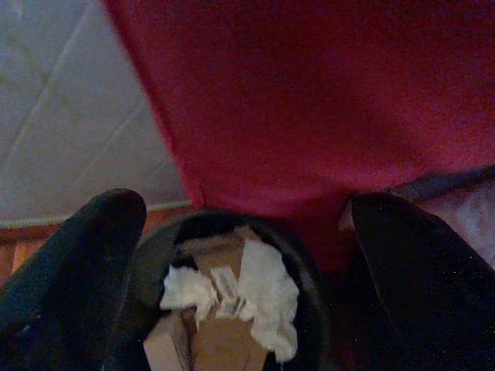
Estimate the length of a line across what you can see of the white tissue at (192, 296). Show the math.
Real size ≈ 9.2 cm
Opposite edges: (164, 282), (212, 306)
Size in the image = √((212 − 164)² + (306 − 282)²) = 54 px
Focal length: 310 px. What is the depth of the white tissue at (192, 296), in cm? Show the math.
Depth = focal length × real size / size in the image = 310 × 9.2 / 54 = 52.8 cm
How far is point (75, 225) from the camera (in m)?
0.069
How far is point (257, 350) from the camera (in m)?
0.433
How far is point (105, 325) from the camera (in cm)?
7.2
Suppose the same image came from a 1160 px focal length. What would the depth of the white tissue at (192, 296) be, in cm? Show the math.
Depth = focal length × real size / size in the image = 1160 × 9.2 / 54 = 197.6 cm
